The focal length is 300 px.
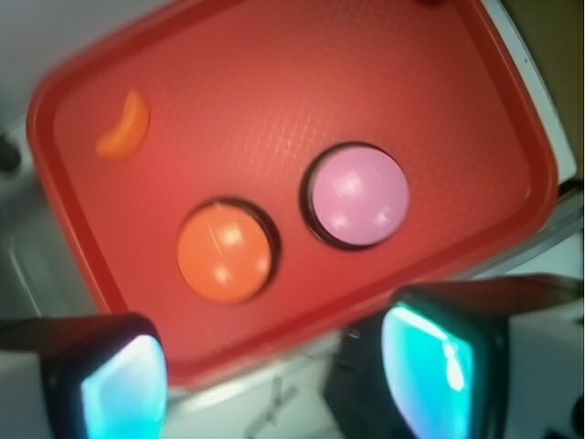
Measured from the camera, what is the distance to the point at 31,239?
0.892 feet

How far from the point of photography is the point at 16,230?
0.272 metres

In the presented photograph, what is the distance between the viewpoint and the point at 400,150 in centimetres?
25.2

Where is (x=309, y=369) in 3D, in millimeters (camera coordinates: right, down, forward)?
(28, 128, 263)

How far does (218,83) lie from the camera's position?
25.6 centimetres

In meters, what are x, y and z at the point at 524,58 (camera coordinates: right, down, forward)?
(0.228, -0.154, 0.251)

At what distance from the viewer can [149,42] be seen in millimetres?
256

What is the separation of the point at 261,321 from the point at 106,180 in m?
0.186

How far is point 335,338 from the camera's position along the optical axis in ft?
0.833

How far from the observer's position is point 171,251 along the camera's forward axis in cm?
26.3

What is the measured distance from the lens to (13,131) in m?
0.269

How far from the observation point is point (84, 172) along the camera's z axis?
0.866 feet

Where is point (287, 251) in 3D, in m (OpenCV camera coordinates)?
(0.008, 0.024, 0.259)

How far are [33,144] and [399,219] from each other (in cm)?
32.0

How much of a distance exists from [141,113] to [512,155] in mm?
324

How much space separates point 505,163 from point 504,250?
0.075m

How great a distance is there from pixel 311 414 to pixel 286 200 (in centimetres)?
19.4

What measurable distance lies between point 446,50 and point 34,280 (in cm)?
43.3
